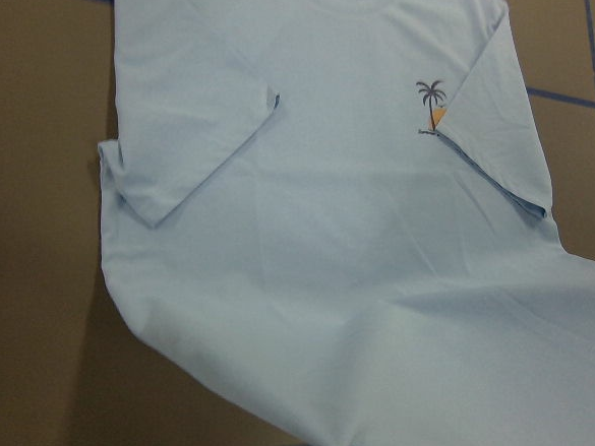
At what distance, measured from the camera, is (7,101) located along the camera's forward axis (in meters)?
0.351

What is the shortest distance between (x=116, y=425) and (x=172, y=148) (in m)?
0.208

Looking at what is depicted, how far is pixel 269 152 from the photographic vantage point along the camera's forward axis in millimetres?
412

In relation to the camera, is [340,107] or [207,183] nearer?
[207,183]

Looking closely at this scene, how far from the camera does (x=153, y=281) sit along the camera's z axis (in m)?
0.349

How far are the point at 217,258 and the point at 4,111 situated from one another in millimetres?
188

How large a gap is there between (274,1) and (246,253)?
243mm

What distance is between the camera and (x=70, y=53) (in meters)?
0.372

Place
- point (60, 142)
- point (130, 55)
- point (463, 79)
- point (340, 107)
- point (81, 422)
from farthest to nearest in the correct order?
point (463, 79), point (340, 107), point (130, 55), point (60, 142), point (81, 422)

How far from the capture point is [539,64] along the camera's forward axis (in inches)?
24.09

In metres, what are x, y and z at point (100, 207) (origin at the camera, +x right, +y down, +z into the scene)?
(-0.148, -0.011, 0.359)

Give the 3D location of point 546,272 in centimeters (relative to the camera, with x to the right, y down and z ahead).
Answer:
(26.0, 5.2, 48.9)

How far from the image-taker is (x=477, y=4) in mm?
542

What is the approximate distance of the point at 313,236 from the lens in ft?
1.343

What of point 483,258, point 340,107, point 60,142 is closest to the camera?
point 60,142

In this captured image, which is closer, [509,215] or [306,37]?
[306,37]

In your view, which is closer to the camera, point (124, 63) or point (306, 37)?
point (124, 63)

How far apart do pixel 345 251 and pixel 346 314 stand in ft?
0.183

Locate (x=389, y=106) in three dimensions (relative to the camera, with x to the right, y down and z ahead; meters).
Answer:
(0.092, -0.118, 0.476)

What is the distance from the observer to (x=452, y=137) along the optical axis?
19.82 inches

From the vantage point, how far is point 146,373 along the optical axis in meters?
0.349

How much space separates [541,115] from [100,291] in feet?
1.761

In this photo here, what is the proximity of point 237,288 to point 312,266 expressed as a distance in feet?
0.228
